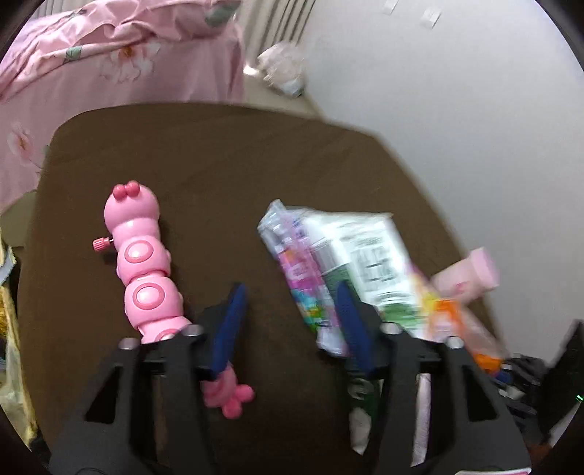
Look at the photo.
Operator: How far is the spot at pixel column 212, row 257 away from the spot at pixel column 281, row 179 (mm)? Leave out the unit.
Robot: 107
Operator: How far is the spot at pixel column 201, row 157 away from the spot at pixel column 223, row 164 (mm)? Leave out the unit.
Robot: 22
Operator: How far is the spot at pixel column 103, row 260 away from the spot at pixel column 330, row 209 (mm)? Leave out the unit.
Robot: 197
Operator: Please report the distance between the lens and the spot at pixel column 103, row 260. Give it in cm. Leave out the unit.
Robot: 11
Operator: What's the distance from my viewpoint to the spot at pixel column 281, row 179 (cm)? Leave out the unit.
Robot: 21
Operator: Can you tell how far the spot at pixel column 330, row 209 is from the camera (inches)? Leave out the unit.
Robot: 8
